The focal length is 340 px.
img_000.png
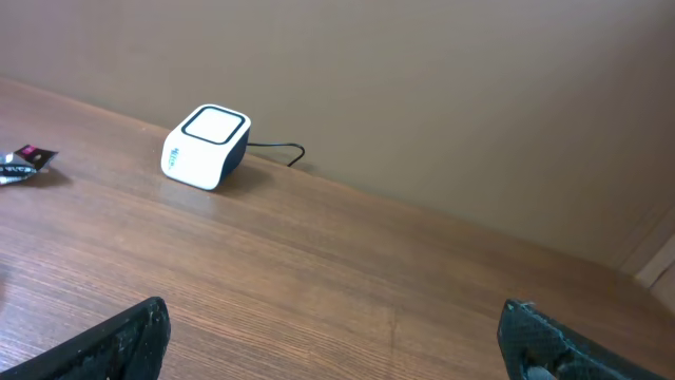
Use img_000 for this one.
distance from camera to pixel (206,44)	58.7cm
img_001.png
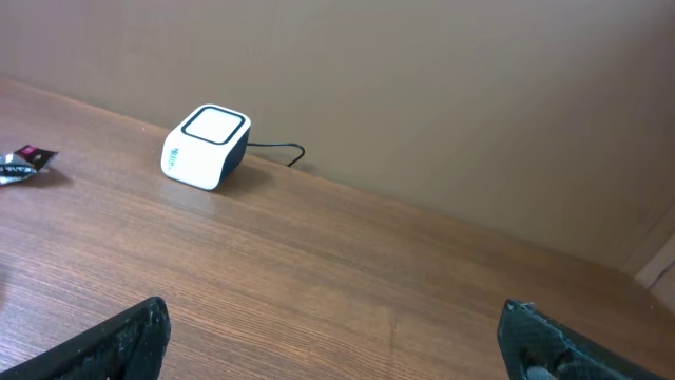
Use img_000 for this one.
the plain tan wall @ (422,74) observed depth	55.9cm
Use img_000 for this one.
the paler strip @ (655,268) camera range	62.3cm
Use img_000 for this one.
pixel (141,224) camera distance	38.7cm
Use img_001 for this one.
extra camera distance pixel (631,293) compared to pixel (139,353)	49.3cm
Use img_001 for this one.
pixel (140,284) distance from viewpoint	31.4cm
